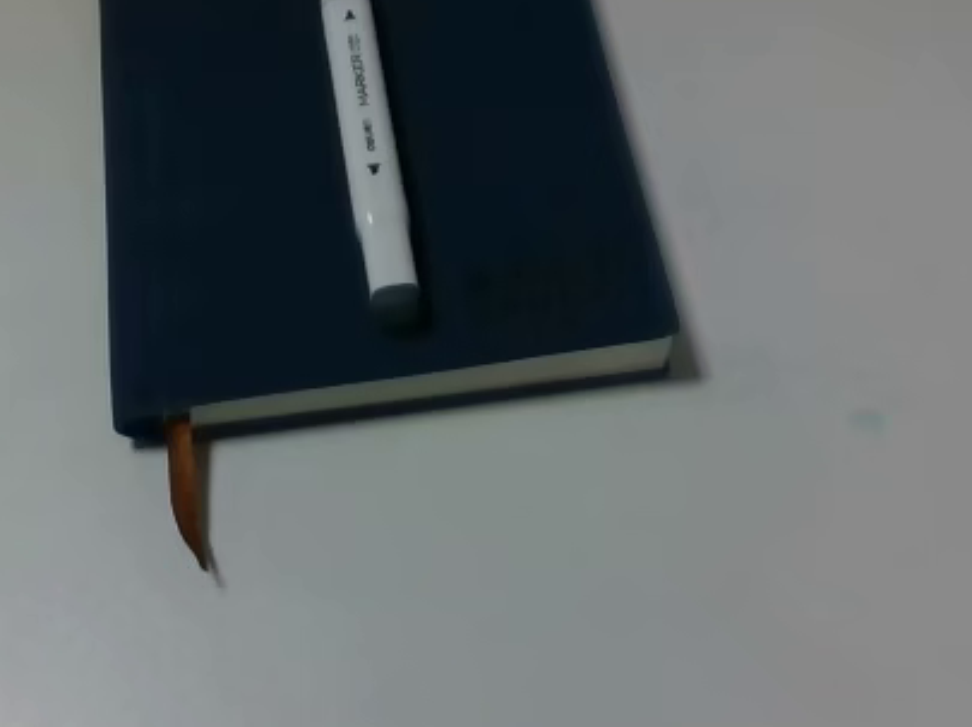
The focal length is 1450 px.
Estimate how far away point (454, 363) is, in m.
0.391
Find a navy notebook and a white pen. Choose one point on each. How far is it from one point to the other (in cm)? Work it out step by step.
Navy notebook: at (241, 317), depth ≈ 40.4 cm
White pen: at (368, 142), depth ≈ 41.8 cm
Offset across the image ≈ 6.2 cm
Depth offset = 41.8 - 40.4 = 1.4 cm
Total distance = sqrt(offset across the image^2 + depth offset^2) = sqrt(6.2^2 + 1.4^2) = 6.4 cm
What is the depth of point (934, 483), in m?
0.385
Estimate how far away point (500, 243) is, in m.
0.411
